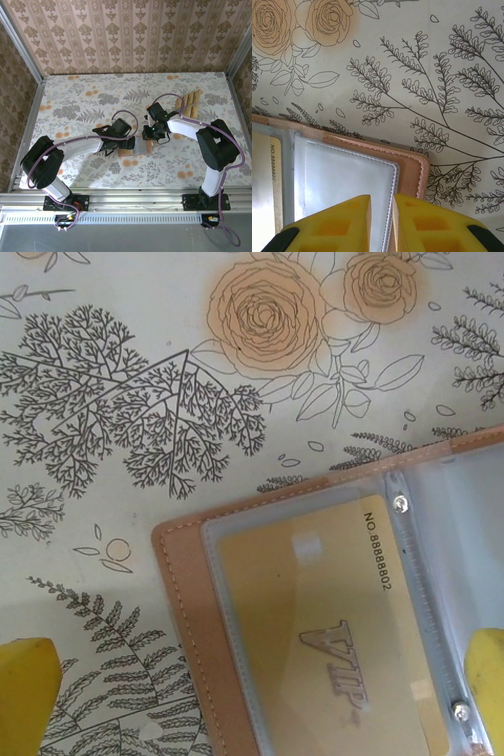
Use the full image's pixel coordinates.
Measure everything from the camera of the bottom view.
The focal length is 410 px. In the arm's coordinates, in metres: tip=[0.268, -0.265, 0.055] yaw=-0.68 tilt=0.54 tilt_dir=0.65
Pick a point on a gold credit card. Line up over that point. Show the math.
Gold credit card: pixel (334, 620)
Where the gripper would land: (247, 625)
Error right in the picture ≈ 0.026 m
Error up in the picture ≈ 0.001 m
Picture right, in the arm's axes = (cos(yaw), sin(yaw)) = (cos(-0.68), sin(-0.68)) = (0.778, -0.629)
Picture up, in the arm's axes = (-sin(yaw), cos(yaw)) = (0.629, 0.778)
Move = error right × picture right + error up × picture up = 0.026 × (0.778, -0.629) + 0.001 × (0.629, 0.778) = (0.021, -0.016) m
Target = tip + move = (0.268, -0.265) + (0.021, -0.016) = (0.289, -0.281) m
Distance to move = √(0.021² + (-0.016)²) = 0.026 m
Lined up before moving (within 0.02 m)? 0.026 ≥ 0.02, so no
